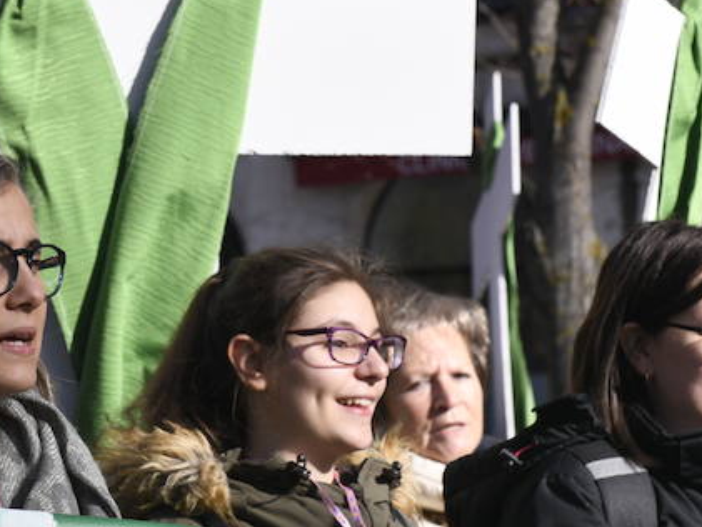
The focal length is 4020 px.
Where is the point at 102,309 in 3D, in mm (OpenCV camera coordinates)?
(-441, 82, 7137)

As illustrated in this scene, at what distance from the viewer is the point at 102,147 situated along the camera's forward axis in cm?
729

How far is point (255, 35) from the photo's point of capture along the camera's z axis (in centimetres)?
738

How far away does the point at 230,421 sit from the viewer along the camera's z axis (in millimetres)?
6200

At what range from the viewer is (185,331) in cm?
635

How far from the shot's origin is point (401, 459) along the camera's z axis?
6748 millimetres

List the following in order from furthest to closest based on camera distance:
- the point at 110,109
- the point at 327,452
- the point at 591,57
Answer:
1. the point at 591,57
2. the point at 110,109
3. the point at 327,452

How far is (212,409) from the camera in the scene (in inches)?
245

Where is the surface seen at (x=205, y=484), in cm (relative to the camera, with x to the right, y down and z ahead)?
(-21, 31, 572)

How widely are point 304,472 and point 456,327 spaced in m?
2.80

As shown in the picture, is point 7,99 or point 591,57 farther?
point 591,57

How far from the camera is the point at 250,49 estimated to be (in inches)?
290

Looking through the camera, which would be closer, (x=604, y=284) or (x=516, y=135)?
(x=604, y=284)

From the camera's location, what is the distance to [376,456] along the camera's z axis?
6.47 meters

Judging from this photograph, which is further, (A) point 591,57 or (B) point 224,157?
(A) point 591,57

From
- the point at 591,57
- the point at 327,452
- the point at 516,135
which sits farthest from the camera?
the point at 591,57

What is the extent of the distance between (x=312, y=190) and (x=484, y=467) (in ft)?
66.6

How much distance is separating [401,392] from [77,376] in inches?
53.9

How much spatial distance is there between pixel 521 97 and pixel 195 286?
636 inches

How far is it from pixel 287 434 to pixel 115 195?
1.35 m

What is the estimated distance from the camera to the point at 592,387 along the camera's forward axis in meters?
6.32

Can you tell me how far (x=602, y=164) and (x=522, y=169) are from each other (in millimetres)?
1572

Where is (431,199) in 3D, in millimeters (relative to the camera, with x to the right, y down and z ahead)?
(511, -410, 25682)
